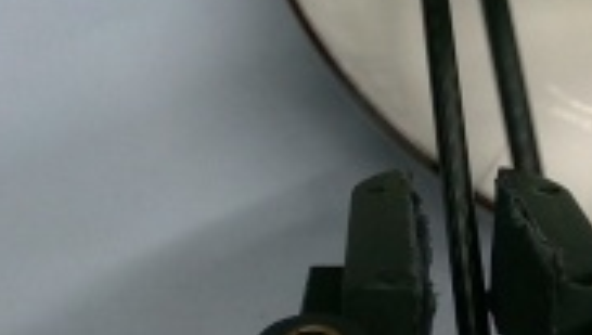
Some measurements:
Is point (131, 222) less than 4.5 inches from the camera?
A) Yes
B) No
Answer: B
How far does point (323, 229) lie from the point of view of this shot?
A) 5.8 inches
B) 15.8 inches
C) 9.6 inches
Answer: A
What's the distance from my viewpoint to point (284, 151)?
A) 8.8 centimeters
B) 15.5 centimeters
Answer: B
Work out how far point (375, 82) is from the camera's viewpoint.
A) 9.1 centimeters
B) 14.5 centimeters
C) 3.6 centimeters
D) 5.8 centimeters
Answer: B
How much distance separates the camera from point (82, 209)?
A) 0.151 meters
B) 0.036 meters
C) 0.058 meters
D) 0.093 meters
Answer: A
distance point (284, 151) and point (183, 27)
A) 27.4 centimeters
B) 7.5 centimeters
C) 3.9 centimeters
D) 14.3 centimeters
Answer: C
